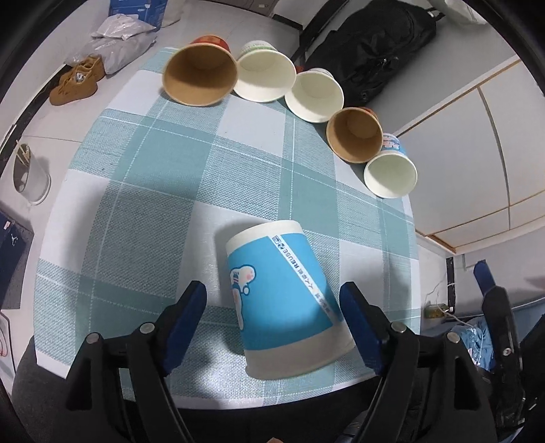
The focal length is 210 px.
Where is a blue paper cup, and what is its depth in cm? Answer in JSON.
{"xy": [294, 330], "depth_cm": 9.3}
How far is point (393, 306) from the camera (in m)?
0.220
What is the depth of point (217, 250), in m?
0.151
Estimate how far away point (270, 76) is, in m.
0.194
